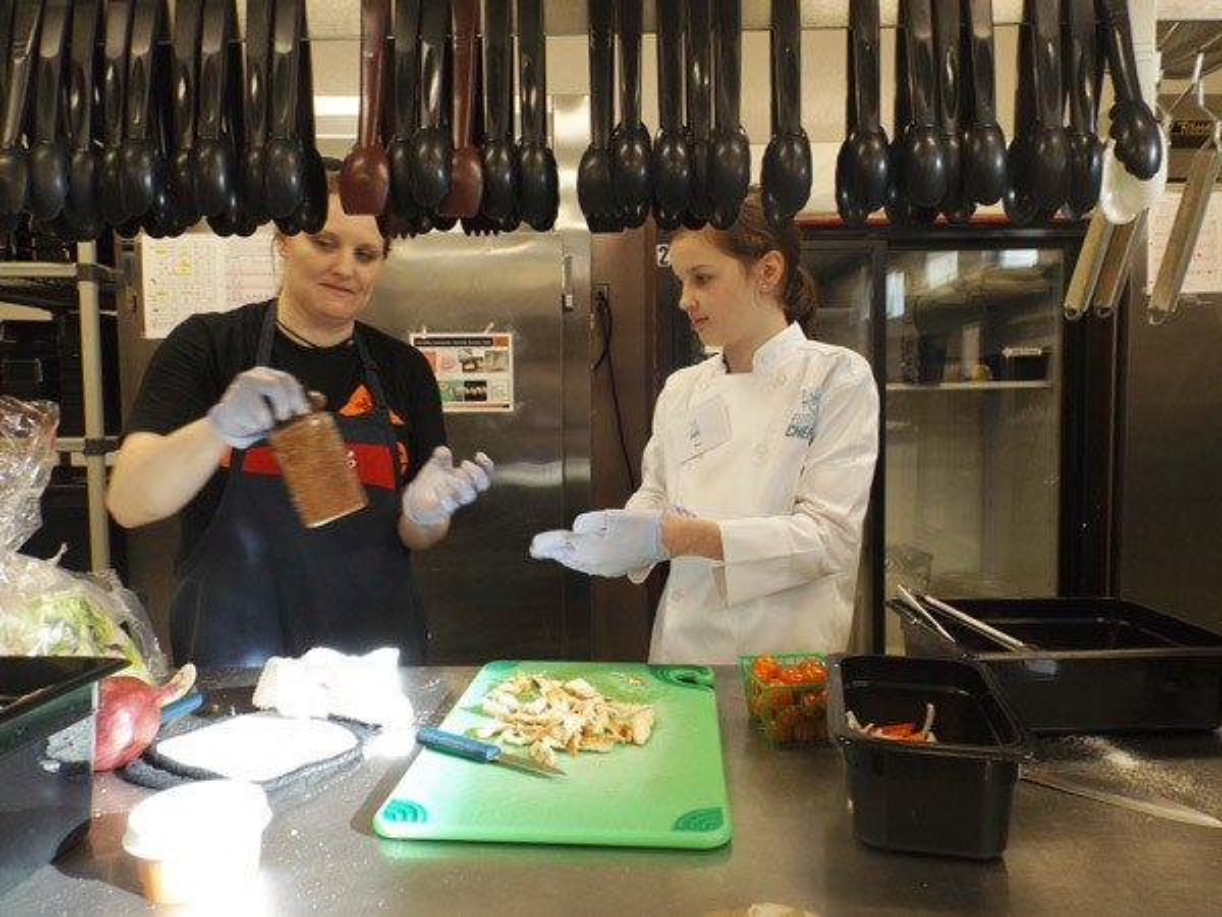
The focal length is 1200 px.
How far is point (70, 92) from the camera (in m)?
1.11
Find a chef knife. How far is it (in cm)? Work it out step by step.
Location: (479, 750)
Endpoints: (416, 732), (563, 775)
Apparent size = sqrt((563 - 416)^2 + (775 - 732)^2) = 153 px
Actual size: about 16.5 cm
Depth = focal length * actual size / apparent size = 1200 * 16.5 / 153 = 129.4 cm
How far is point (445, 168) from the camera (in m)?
1.06
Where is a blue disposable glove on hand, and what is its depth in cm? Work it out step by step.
Location: (605, 543)
Endpoints: (530, 551), (660, 536)
Apparent size = sqrt((660 - 530)^2 + (551 - 536)^2) = 131 px
Actual size: about 19.4 cm
Depth = focal length * actual size / apparent size = 1200 * 19.4 / 131 = 177.7 cm
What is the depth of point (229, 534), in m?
1.84
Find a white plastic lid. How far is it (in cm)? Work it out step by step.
Location: (196, 818)
Endpoints: (123, 838), (265, 801)
Apparent size = sqrt((265 - 123)^2 + (838 - 801)^2) = 147 px
Actual size: about 12.5 cm
Depth = focal length * actual size / apparent size = 1200 * 12.5 / 147 = 102.0 cm
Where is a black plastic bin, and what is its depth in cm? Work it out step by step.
Location: (927, 771)
Endpoints: (862, 657), (994, 856)
Apparent size = sqrt((994 - 862)^2 + (856 - 657)^2) = 239 px
Actual size: about 21.4 cm
Depth = focal length * actual size / apparent size = 1200 * 21.4 / 239 = 107.4 cm
